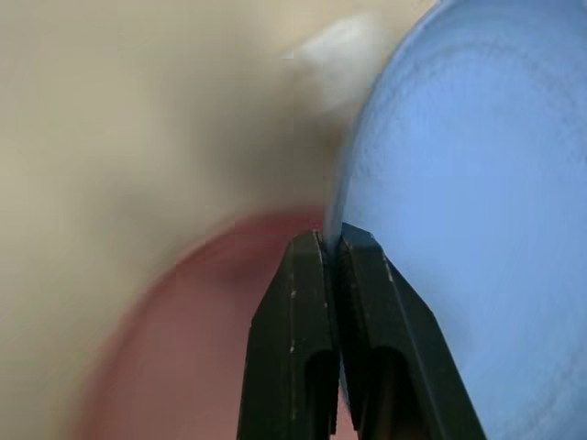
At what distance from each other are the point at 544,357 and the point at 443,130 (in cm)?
11.4

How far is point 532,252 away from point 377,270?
0.116 metres

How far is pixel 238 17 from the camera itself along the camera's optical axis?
189mm

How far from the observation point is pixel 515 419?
14.6 cm

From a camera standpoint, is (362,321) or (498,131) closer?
(362,321)

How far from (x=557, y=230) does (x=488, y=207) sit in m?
0.047

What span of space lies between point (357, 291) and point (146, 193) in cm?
11.7

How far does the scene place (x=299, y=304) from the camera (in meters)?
0.065

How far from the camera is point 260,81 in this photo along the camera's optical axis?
19.0 cm

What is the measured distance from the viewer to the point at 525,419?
0.149 meters

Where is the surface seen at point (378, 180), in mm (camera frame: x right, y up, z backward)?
(28, 12, -113)

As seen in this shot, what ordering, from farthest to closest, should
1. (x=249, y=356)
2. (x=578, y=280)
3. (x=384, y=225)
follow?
(x=578, y=280) → (x=384, y=225) → (x=249, y=356)

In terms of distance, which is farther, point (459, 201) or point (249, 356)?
point (459, 201)

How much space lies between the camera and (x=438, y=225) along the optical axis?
0.412ft

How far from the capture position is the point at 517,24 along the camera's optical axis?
0.442 ft

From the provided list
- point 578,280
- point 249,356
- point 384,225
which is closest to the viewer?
point 249,356

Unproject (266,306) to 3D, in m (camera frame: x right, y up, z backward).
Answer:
(-0.004, -0.016, -0.067)

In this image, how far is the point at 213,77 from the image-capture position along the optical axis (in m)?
0.178

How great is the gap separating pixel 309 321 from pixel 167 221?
0.360ft

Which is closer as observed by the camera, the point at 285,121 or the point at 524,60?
the point at 524,60

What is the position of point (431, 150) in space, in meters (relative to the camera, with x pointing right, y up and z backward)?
(0.049, 0.024, -0.124)

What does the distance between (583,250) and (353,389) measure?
0.157 metres

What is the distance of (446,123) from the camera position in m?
0.127
